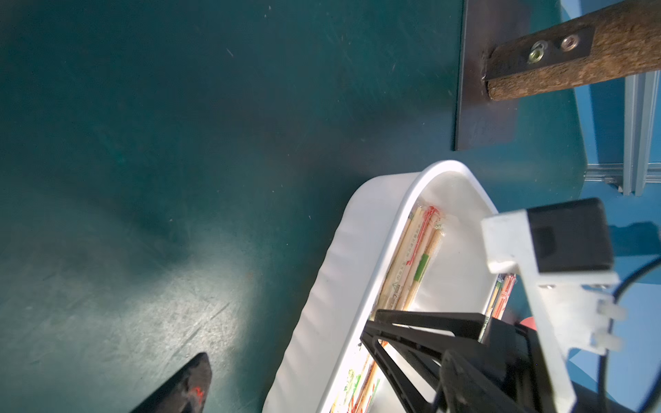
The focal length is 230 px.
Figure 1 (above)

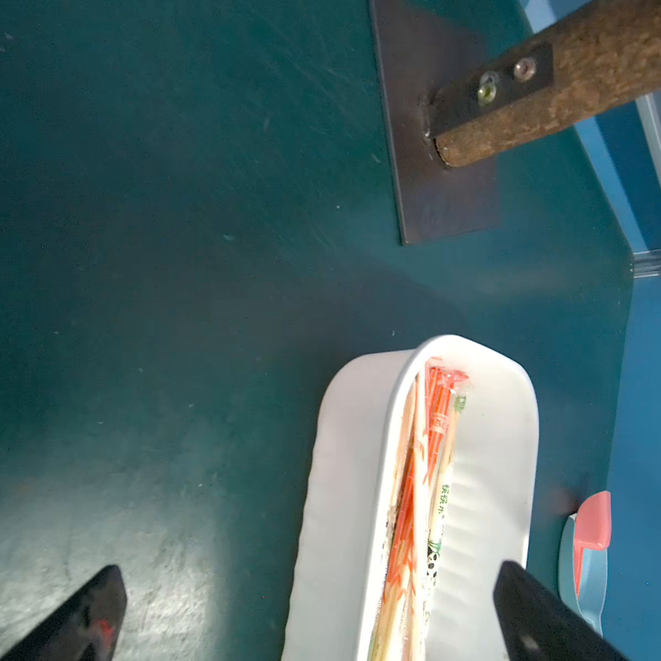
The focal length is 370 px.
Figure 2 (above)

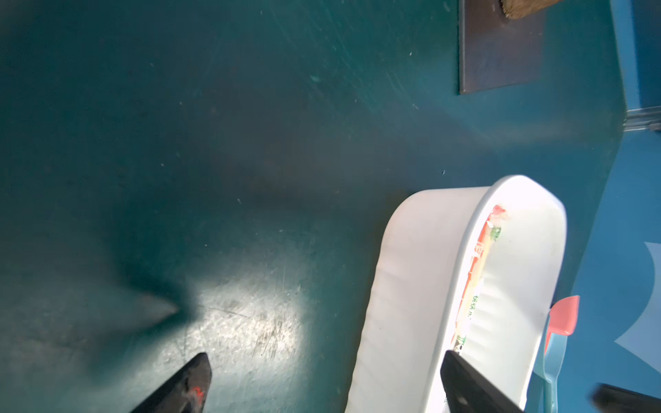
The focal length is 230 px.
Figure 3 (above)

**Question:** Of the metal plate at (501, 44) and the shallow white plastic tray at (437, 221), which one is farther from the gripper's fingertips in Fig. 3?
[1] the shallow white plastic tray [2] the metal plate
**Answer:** [2]

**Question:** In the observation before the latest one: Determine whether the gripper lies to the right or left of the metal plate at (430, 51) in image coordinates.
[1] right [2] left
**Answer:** [2]

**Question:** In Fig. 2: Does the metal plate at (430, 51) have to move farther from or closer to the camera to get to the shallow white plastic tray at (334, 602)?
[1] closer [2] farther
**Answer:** [1]

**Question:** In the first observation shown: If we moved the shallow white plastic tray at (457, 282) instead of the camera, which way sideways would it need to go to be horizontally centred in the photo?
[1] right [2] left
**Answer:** [2]

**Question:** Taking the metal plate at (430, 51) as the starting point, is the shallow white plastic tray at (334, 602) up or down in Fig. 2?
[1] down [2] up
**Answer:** [1]

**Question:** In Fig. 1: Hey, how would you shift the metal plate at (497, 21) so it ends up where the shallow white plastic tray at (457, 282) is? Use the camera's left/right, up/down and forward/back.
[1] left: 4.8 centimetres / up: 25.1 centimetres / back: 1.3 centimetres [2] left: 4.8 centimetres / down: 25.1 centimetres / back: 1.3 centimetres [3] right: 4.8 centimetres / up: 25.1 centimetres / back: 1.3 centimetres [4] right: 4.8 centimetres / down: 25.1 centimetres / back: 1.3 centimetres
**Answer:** [2]

